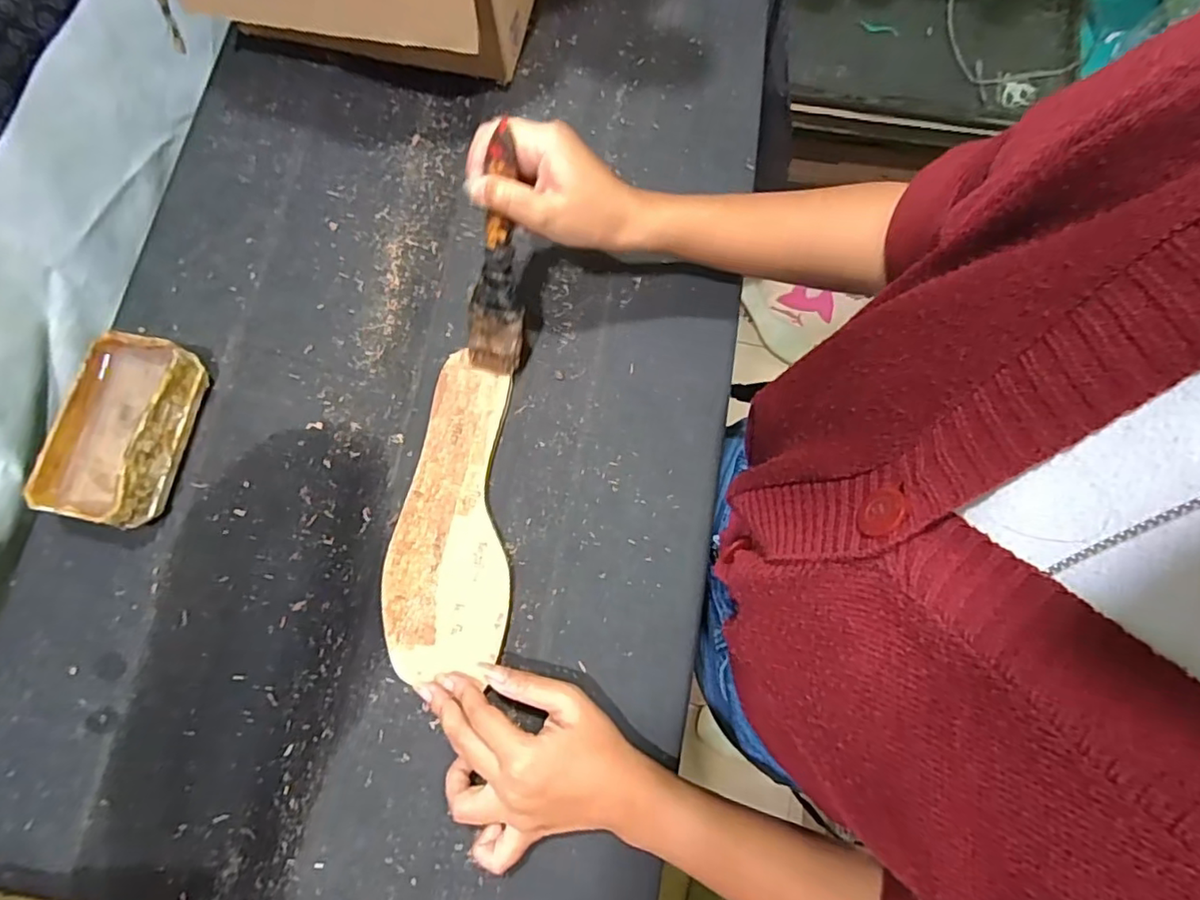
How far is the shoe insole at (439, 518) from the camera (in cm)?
40.7
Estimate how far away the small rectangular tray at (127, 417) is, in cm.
40.3
